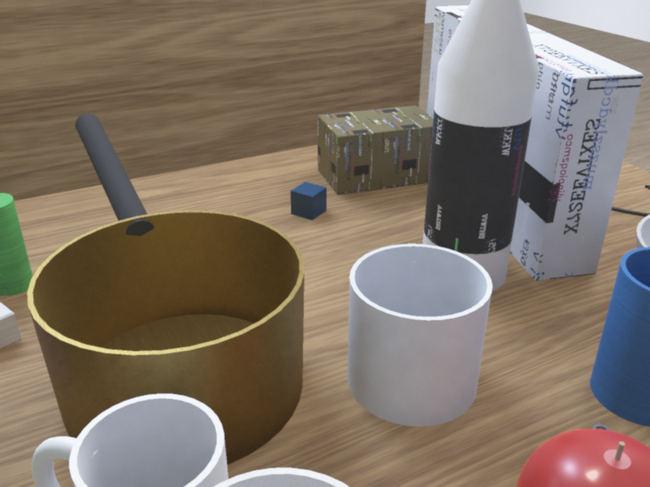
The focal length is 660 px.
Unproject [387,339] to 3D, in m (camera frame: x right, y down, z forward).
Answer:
(0.039, 0.059, 0.405)

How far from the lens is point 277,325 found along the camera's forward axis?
1.259 feet

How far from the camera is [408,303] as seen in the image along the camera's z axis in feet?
1.61

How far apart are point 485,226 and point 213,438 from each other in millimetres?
306

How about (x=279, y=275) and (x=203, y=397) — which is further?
(x=279, y=275)

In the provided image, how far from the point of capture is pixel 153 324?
20.55 inches

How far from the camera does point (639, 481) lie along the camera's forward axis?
300 millimetres

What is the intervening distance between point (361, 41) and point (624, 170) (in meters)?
0.49

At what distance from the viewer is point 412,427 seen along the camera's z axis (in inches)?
16.98

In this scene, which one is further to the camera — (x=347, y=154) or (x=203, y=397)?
(x=347, y=154)

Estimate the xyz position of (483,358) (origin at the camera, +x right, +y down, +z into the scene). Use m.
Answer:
(0.118, 0.086, 0.493)

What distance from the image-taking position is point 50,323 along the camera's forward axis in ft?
1.41

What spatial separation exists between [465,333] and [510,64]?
0.667 feet

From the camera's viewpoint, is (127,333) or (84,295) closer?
(84,295)

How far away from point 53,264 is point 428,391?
25.7 centimetres

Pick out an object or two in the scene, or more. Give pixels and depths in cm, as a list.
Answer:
- box (374, 148): 72.6 cm
- pot (172, 306): 52.6 cm
- cube (308, 200): 67.8 cm
- mug (412, 349): 40.2 cm

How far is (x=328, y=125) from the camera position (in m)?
0.74

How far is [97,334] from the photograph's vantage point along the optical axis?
49.1 centimetres
